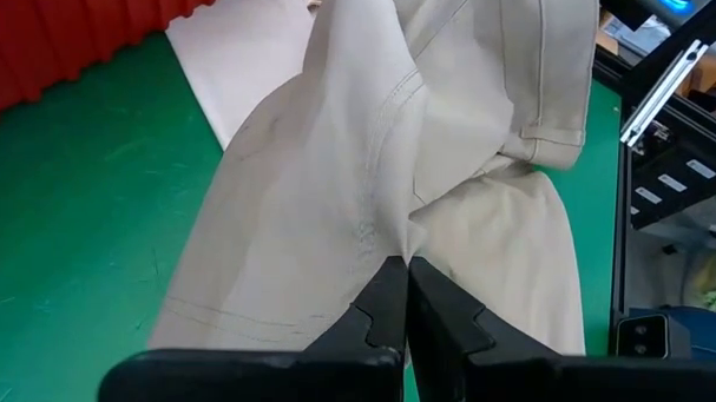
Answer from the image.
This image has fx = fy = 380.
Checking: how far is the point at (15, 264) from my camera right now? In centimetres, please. 23.6 cm.
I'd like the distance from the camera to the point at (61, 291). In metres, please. 0.236 m.
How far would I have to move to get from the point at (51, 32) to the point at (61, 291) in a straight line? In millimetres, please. 188 mm.
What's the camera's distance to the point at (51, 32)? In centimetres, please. 27.7 cm.
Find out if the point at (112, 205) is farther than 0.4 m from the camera No.
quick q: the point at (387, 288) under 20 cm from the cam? Yes.
